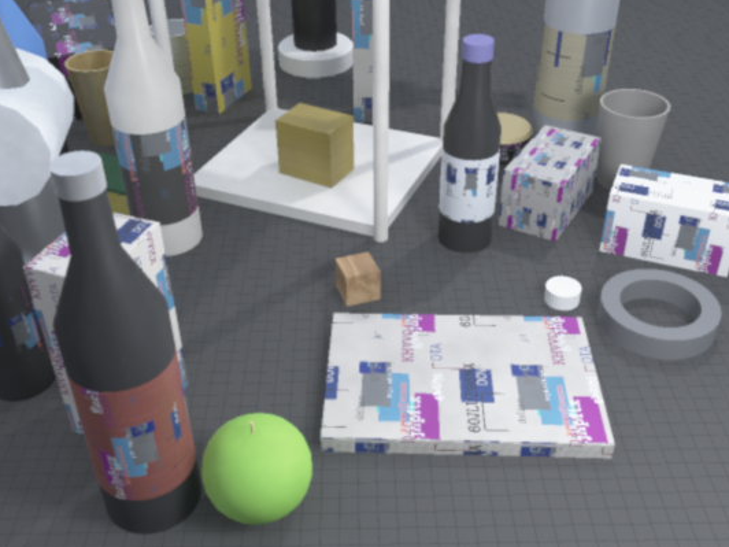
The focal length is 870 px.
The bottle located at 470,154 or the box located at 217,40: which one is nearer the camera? The bottle.
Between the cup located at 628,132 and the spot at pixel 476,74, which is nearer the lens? The spot at pixel 476,74.
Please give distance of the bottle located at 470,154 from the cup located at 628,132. 0.230 m.
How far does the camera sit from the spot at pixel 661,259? 0.935 m.
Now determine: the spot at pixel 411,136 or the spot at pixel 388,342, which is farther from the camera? The spot at pixel 411,136.
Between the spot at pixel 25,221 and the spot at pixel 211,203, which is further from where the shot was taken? The spot at pixel 211,203.
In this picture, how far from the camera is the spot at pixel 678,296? 0.873 m.
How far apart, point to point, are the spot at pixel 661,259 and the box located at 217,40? 0.658 m.
